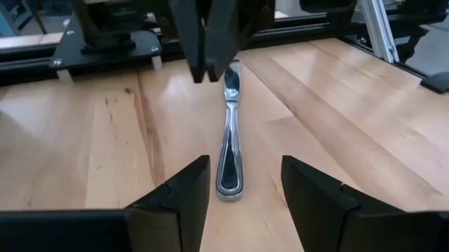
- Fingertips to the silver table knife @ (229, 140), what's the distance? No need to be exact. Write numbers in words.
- eight centimetres
